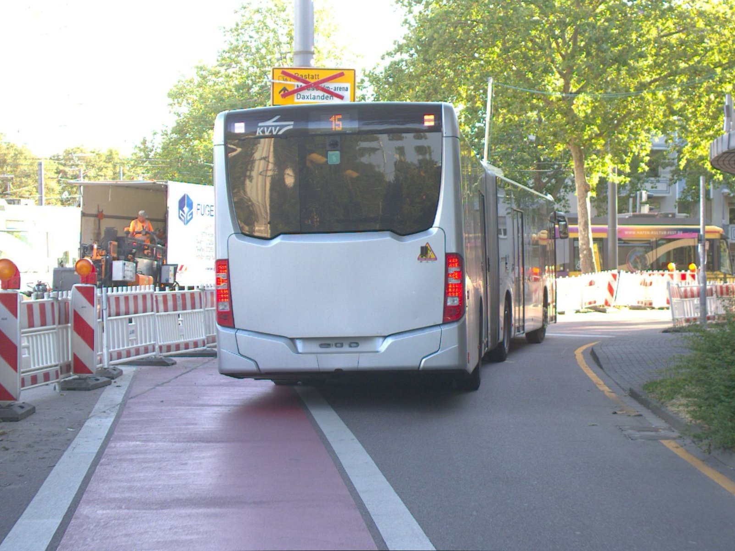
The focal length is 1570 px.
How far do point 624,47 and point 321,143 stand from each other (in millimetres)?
31423

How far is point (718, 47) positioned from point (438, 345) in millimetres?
35416

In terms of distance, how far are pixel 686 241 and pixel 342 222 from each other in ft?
154

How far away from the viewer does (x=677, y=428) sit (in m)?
14.6

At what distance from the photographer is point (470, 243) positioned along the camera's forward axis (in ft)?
48.7

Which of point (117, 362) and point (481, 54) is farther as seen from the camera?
point (481, 54)

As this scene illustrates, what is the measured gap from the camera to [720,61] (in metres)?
48.1

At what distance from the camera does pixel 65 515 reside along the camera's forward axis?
367 inches

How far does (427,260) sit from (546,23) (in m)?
31.4

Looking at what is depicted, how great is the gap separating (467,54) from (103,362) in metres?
28.9

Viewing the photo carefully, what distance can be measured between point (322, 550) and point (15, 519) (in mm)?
2055

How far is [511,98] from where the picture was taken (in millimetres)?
46161

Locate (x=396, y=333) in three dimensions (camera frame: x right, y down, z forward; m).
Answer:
(0.28, 0.55, 15.01)

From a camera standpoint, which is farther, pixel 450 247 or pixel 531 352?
pixel 531 352

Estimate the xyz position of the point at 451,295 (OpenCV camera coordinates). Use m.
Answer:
(0.80, 0.19, 14.98)

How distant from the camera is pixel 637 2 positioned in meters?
46.7

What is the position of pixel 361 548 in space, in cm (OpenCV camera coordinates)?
(-3, 145, 845)

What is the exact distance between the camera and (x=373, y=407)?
16294 millimetres

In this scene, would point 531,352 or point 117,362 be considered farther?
point 531,352

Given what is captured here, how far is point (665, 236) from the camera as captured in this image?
5997cm

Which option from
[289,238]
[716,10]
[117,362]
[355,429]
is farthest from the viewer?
[716,10]

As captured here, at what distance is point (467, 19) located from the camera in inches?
1776

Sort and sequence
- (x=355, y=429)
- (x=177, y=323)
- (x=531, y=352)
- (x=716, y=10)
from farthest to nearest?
(x=716, y=10)
(x=531, y=352)
(x=177, y=323)
(x=355, y=429)
